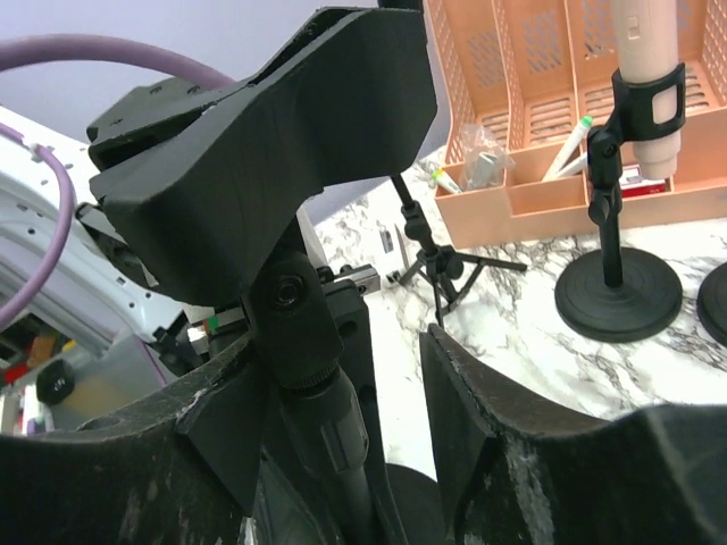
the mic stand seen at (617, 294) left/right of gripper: right
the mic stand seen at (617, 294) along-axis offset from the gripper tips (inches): 7
